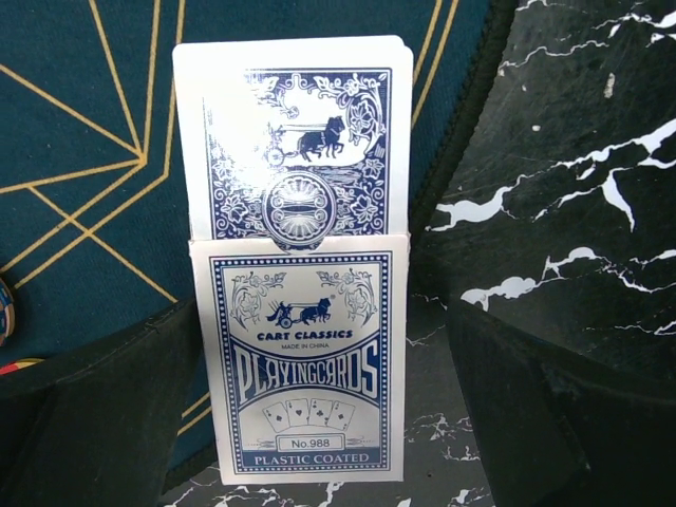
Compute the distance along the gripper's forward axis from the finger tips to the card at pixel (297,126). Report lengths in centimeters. The card at pixel (297,126) is 2.0 cm ahead.
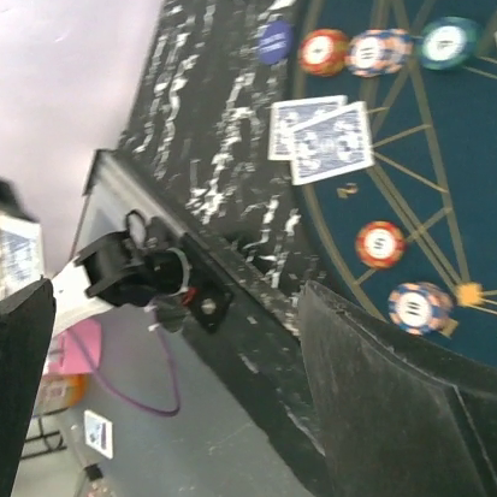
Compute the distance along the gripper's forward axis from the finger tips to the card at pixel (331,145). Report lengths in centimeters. The card at pixel (331,145) is 28.6 cm ahead.
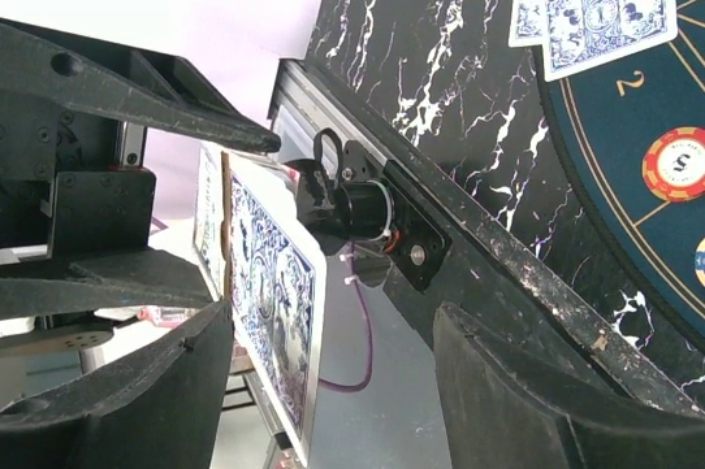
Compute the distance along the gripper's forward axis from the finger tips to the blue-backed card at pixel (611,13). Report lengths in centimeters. The blue-backed card at pixel (611,13) is 24.3 cm ahead.
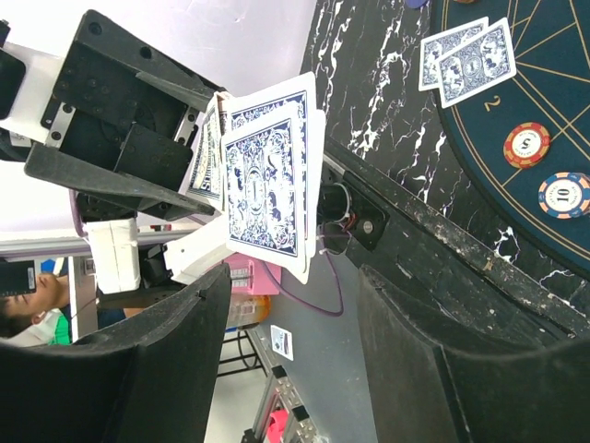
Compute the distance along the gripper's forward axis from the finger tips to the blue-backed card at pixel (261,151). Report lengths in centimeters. The blue-backed card at pixel (261,151) is 4.7 cm ahead.
